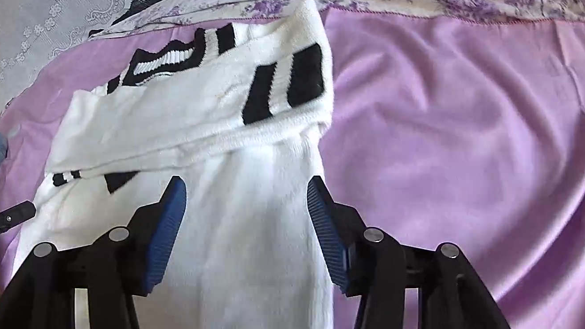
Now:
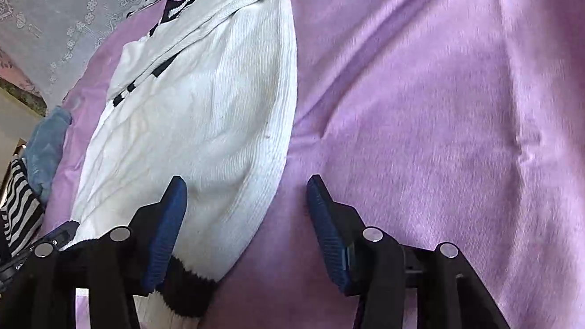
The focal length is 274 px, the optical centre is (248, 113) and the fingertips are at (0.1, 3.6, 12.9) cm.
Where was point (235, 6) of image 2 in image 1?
[237, 143]
